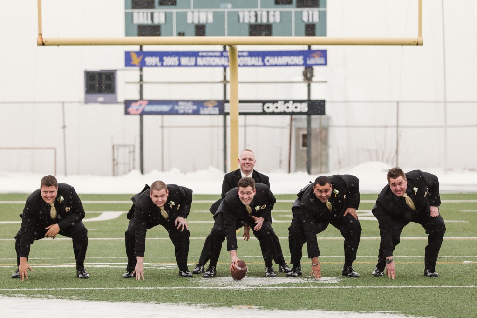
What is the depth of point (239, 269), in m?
12.484
